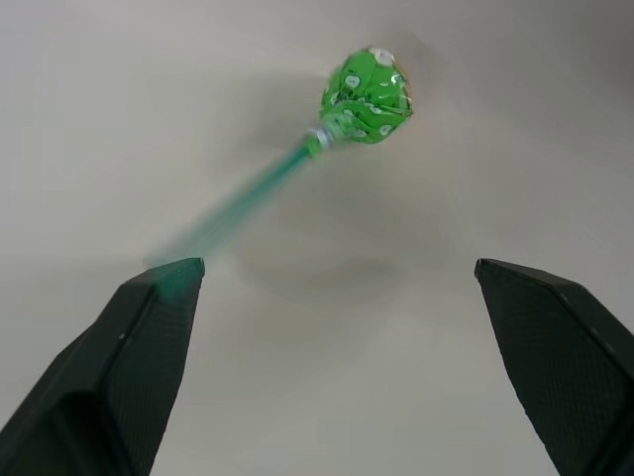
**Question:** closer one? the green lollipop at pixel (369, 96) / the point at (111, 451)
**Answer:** point at (111, 451)

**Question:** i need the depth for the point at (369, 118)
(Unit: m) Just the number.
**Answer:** 0.12

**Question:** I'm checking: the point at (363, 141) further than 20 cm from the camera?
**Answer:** no

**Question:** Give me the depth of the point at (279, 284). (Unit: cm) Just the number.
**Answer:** 12

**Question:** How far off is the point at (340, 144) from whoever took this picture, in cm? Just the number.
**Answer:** 13

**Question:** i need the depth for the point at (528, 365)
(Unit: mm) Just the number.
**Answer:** 79

